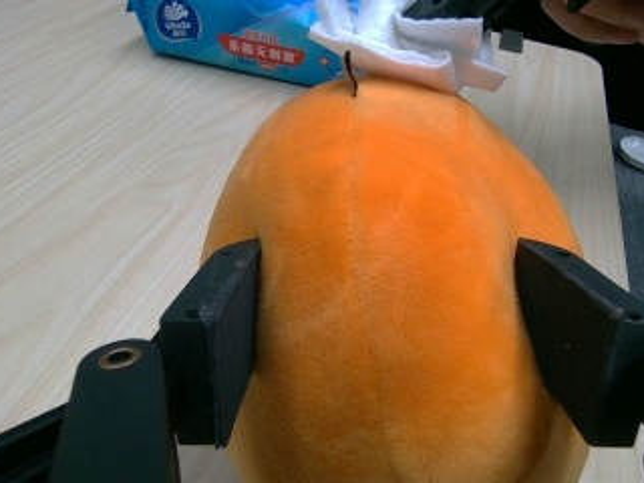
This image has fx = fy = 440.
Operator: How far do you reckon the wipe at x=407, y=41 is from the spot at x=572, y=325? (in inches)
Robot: About 3.3 inches.
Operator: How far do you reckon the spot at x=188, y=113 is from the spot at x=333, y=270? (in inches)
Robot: About 9.6 inches.
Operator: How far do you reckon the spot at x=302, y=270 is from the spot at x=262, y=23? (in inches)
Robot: About 10.1 inches.
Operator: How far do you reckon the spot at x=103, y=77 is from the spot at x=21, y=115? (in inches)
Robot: About 2.4 inches.
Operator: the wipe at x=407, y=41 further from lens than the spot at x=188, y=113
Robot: No.
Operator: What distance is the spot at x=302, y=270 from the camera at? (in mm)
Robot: About 78 millimeters.
